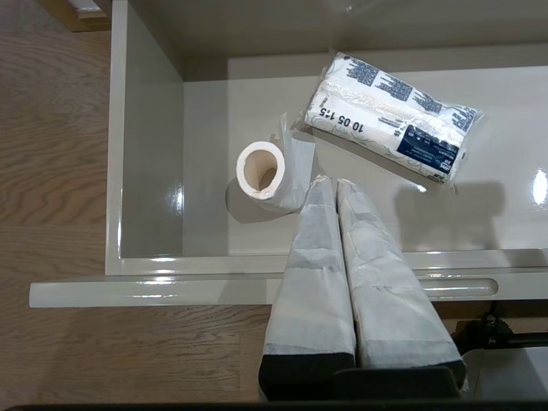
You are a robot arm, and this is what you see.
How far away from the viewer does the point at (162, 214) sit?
About 44.5 cm from the camera.

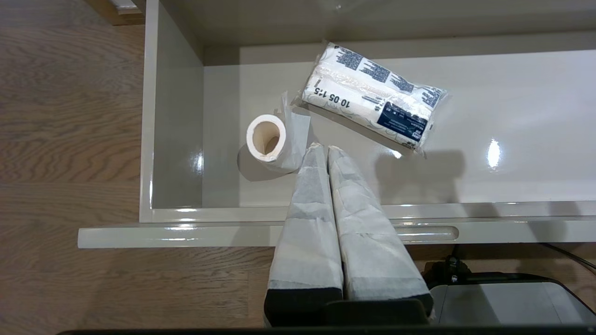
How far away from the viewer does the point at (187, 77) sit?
About 44.9 cm from the camera.

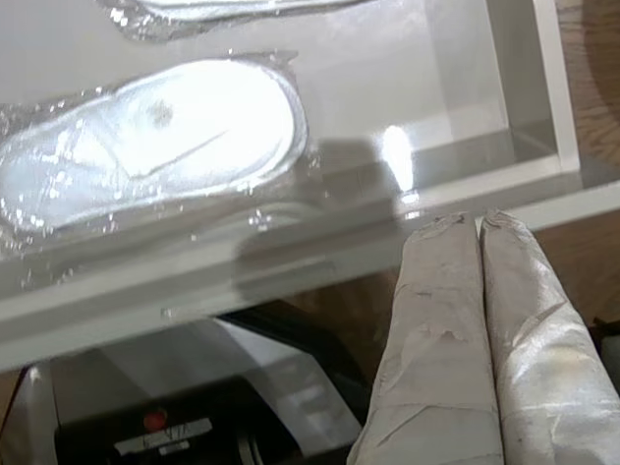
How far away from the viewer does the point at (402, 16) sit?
About 58.5 cm from the camera.

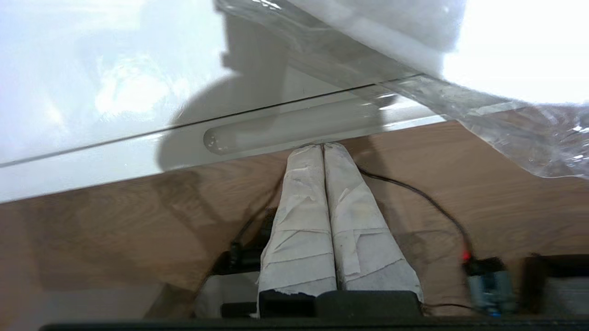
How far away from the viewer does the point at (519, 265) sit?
About 81.7 cm from the camera.

